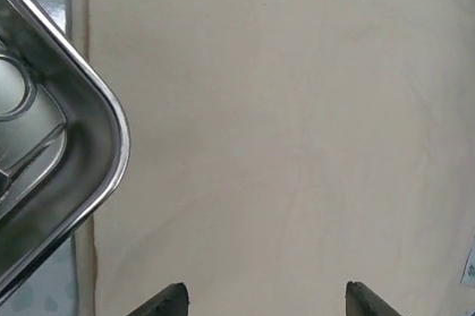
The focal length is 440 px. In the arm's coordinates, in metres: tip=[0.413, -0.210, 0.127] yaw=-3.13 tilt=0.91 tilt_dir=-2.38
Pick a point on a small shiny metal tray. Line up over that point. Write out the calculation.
Small shiny metal tray: at (28, 170)
Going straight down, the gripper lands at: (126, 220)
Error right in the image ≈ -0.040 m
Error up in the image ≈ 0.029 m
Image right, in the arm's axes = (cos(yaw), sin(yaw)) = (cos(-3.13), sin(-3.13)) = (-1.000, -0.012)
Image up, in the arm's axes = (-sin(yaw), cos(yaw)) = (0.012, -1.000)
Move = error right × image right + error up × image up = -0.040 × (-1.000, -0.012) + 0.029 × (0.012, -1.000) = (0.040, -0.029) m
New position = tip + move = (0.413, -0.210) + (0.040, -0.029) = (0.453, -0.239) m
Length of the move = √(0.040² + (-0.029)²) = 0.049 m
Lined up already (within 0.02 m)? 0.049 ≥ 0.02, so no
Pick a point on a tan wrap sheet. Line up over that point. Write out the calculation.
Tan wrap sheet: at (331, 96)
Going straight down, the gripper lands at: (126, 220)
Error right in the image ≈ 0.157 m
Error up in the image ≈ 0.060 m
Image right, in the arm's axes = (cos(yaw), sin(yaw)) = (cos(-3.13), sin(-3.13)) = (-1.000, -0.012)
Image up, in the arm's axes = (-sin(yaw), cos(yaw)) = (0.012, -1.000)
Move = error right × image right + error up × image up = 0.157 × (-1.000, -0.012) + 0.060 × (0.012, -1.000) = (-0.156, -0.062) m
New position = tip + move = (0.413, -0.210) + (-0.156, -0.062) = (0.257, -0.272) m
Length of the move = √((-0.156)² + (-0.062)²) = 0.168 m
Lined up already (within 0.02 m)? 0.168 ≥ 0.02, so no
